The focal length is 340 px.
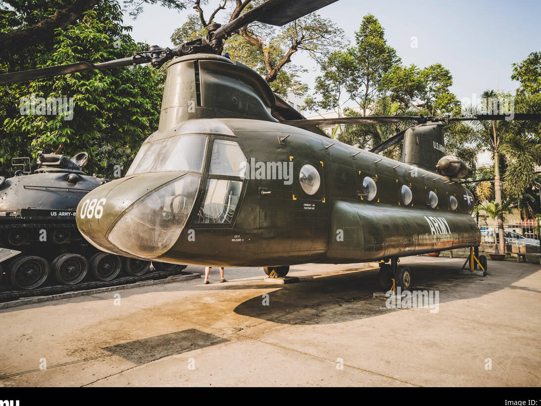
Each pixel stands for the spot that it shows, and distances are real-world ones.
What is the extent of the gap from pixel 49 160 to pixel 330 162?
29.5ft

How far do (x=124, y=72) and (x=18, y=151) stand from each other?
6.49 meters

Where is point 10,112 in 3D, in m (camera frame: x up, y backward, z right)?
(4.39, -16.08, -12.55)

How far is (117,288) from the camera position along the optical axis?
9862 millimetres

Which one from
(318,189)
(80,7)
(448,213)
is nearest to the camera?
(318,189)

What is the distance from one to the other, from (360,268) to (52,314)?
11391 millimetres

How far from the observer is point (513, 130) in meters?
22.5

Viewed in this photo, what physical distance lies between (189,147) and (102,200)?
1568mm

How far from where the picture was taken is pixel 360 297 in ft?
28.5

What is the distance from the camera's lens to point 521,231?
86.2ft

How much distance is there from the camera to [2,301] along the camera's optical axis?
26.6ft

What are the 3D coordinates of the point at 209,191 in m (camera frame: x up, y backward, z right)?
(0.18, -5.30, -0.96)

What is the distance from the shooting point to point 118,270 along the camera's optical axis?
415 inches

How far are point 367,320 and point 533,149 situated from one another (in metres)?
21.2

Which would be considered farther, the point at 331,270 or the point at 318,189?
the point at 331,270

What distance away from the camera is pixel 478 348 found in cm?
514

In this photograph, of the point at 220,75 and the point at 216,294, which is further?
the point at 216,294

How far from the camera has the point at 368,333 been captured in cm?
577

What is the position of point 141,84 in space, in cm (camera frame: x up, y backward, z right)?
(601, -1693, -655)

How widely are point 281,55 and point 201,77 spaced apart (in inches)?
788

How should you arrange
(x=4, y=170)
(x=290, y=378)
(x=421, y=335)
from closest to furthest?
1. (x=290, y=378)
2. (x=421, y=335)
3. (x=4, y=170)

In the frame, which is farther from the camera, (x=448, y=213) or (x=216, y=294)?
(x=448, y=213)

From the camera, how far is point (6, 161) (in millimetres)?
16753
